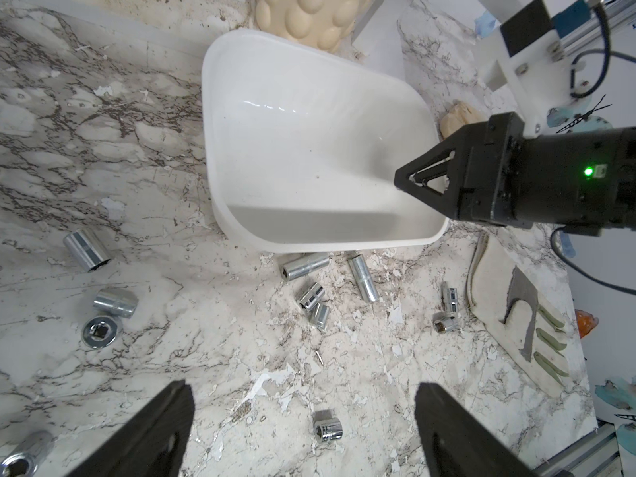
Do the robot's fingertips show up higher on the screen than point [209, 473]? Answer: Yes.
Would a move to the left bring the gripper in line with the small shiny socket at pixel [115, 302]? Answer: yes
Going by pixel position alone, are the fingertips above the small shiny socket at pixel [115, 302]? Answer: No.
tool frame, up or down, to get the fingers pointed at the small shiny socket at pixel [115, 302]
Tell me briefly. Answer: Move down.
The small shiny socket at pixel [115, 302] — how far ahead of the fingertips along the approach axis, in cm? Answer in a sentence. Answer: The axial distance from the jaws to the small shiny socket at pixel [115, 302] is 8.5 cm.
